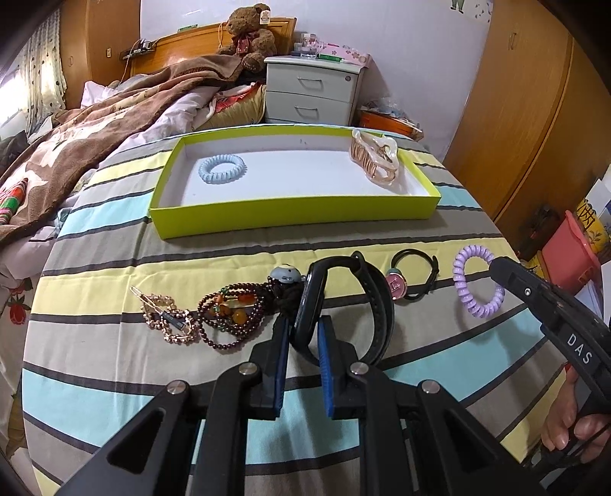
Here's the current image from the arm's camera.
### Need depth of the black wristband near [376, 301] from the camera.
12.9 centimetres

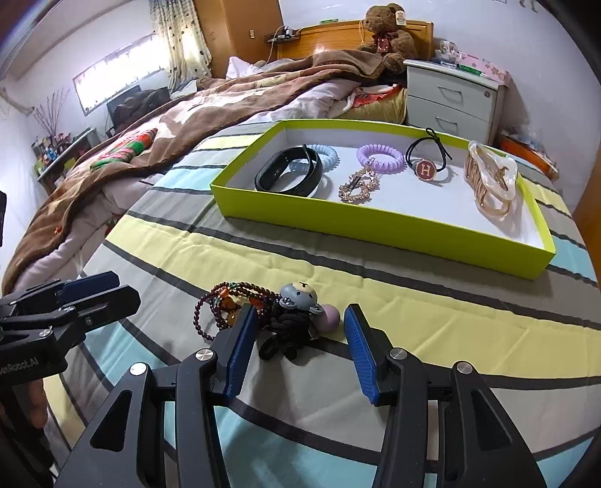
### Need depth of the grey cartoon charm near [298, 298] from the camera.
11.4 centimetres

